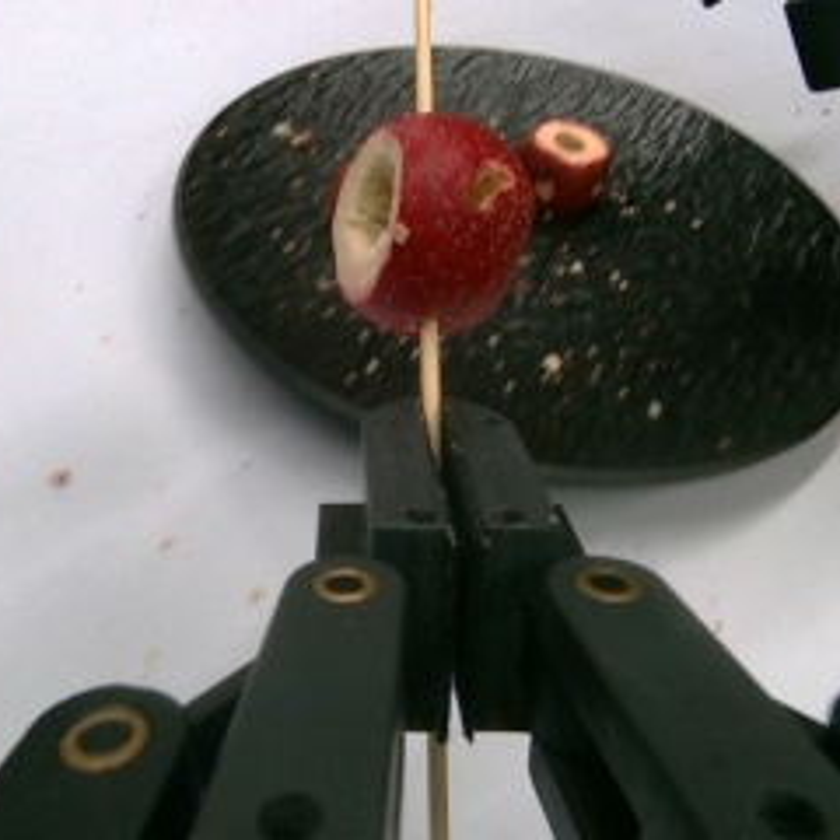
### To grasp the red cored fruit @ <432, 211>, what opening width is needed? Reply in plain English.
2.4cm

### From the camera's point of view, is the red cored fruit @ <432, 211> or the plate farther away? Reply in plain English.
Probably the plate.

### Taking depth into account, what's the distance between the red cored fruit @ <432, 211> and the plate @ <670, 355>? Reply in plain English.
~15.0cm

